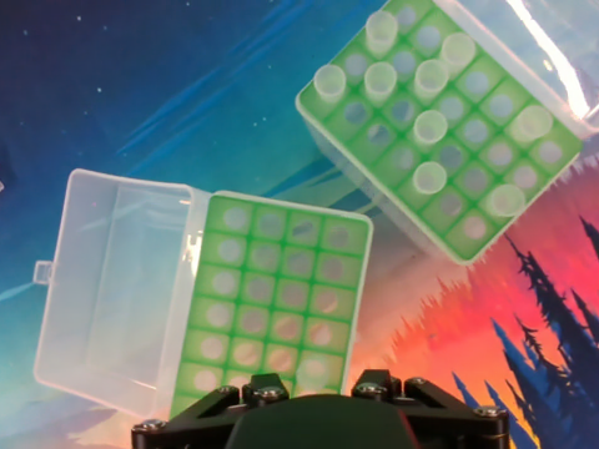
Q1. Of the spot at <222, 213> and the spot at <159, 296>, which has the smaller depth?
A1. spot at <222, 213>

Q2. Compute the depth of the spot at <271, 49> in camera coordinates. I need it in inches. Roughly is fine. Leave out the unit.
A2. 17

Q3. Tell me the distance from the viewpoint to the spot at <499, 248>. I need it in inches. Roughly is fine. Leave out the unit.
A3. 16

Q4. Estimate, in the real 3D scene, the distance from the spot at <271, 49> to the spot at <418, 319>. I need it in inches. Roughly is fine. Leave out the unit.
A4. 9

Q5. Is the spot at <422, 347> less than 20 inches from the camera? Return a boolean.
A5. true

